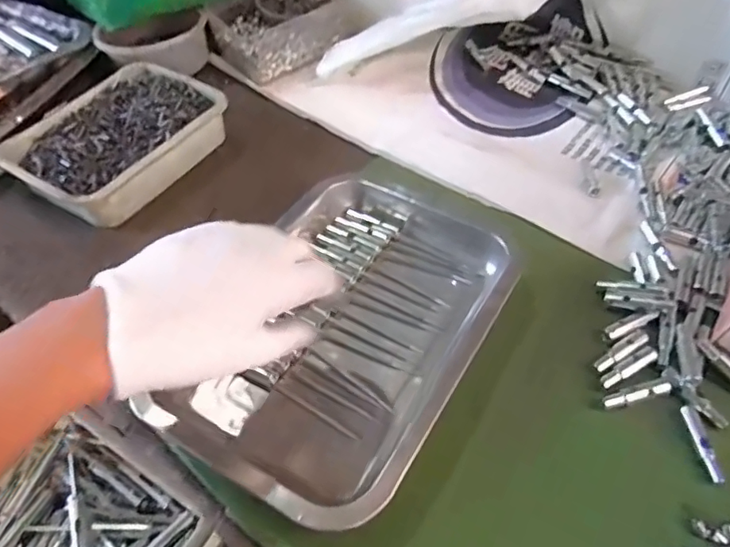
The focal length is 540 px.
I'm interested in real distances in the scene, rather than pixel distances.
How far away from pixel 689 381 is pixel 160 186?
47.0 centimetres

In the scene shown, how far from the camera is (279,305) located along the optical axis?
0.996 feet

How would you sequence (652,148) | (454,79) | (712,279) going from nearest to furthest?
(712,279) < (652,148) < (454,79)

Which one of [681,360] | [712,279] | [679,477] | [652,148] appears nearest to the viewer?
[679,477]

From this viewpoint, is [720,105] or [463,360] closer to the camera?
[463,360]

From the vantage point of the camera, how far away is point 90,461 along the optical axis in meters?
0.726

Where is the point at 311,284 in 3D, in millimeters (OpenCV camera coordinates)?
(-29, 6, 311)

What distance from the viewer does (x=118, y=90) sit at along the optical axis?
0.550 m

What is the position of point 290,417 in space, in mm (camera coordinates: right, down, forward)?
(-50, 100, 380)

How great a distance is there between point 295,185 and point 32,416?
0.311 meters

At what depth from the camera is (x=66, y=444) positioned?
732mm

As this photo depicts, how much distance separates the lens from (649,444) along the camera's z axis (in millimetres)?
344

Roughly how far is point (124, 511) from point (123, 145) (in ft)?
1.505

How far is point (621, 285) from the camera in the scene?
410 millimetres

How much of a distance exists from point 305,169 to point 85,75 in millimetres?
273

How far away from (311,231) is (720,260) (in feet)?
1.119

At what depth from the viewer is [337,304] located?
42.7cm

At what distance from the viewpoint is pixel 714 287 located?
40.5 cm

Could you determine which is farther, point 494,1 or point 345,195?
point 494,1

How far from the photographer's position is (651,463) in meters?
0.339

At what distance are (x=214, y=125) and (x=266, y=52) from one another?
0.120 m

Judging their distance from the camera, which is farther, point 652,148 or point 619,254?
point 652,148

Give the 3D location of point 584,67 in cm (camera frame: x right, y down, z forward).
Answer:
(24.8, -23.2, 59.4)
